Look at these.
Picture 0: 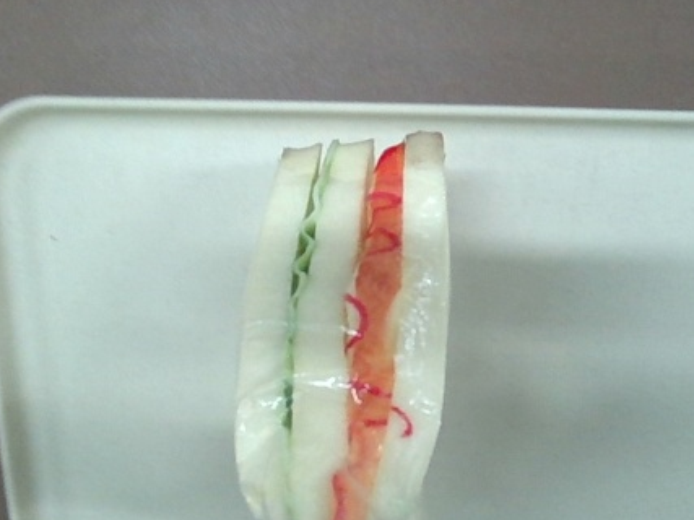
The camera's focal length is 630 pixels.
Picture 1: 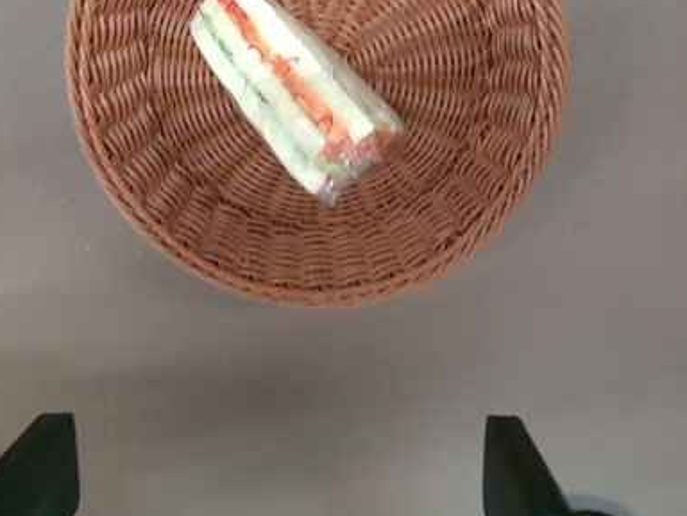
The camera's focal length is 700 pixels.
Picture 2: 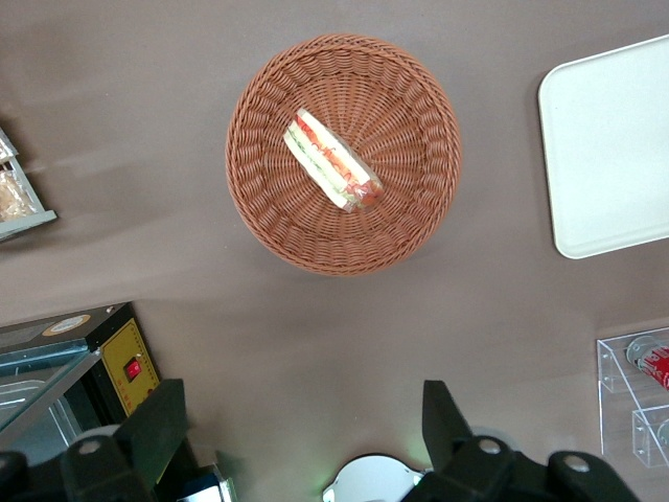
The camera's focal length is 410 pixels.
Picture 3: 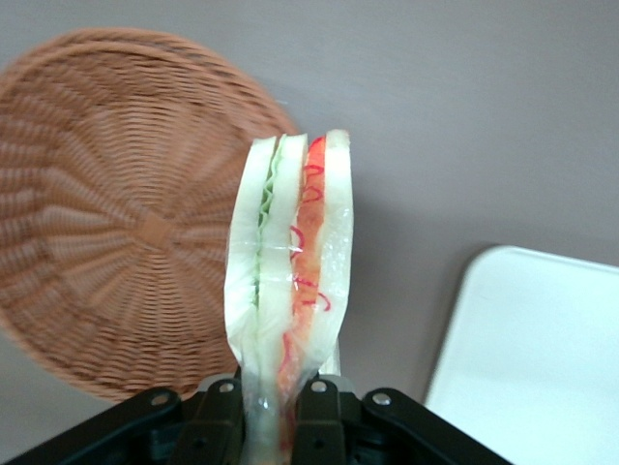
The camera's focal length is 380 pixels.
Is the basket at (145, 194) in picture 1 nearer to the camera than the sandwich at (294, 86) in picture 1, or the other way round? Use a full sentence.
Between the sandwich at (294, 86) in picture 1 and the basket at (145, 194) in picture 1, the one closer to the camera is the sandwich.
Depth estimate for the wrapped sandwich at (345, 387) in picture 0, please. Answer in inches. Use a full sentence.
Looking through the camera, the wrapped sandwich at (345, 387) in picture 0 is about 5.0 inches away.
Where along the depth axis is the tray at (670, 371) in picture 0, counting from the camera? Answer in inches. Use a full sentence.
As far as I can tell, the tray at (670, 371) in picture 0 is 9.6 inches from the camera.
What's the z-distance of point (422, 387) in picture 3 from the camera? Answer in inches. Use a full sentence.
The camera sees point (422, 387) in picture 3 at a depth of 14.0 inches.
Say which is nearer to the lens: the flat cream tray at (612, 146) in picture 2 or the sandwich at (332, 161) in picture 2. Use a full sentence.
Of the flat cream tray at (612, 146) in picture 2 and the sandwich at (332, 161) in picture 2, the lower depth value goes to the sandwich.
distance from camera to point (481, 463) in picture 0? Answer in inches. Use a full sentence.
The image puts point (481, 463) in picture 0 at a depth of 10.1 inches.
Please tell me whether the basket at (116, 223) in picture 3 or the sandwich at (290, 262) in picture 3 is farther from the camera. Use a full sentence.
For the basket at (116, 223) in picture 3 versus the sandwich at (290, 262) in picture 3, the deeper object is the basket.
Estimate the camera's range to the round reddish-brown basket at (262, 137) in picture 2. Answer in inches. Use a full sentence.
The range from the camera to the round reddish-brown basket at (262, 137) in picture 2 is 21.0 inches.
